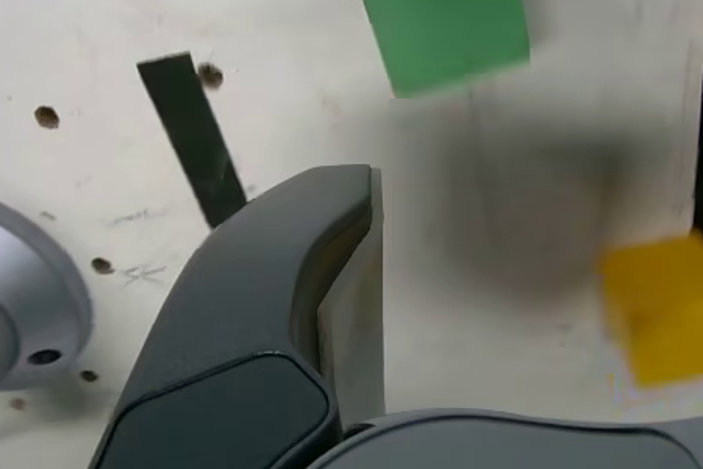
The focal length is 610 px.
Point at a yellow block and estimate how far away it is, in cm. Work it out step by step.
Position in the image: (674, 299)
Endpoints: (662, 242), (690, 378)
Size in the image = sqrt((690 - 662)**2 + (378 - 242)**2) = 139 px
Physical size ~ 5.4 cm
Depth = focal length * physical size / size in the image = 610 * 5.4 / 139 = 23.7 cm
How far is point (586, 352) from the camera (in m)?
0.28
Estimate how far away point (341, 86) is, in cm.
21.4
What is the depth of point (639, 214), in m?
0.24
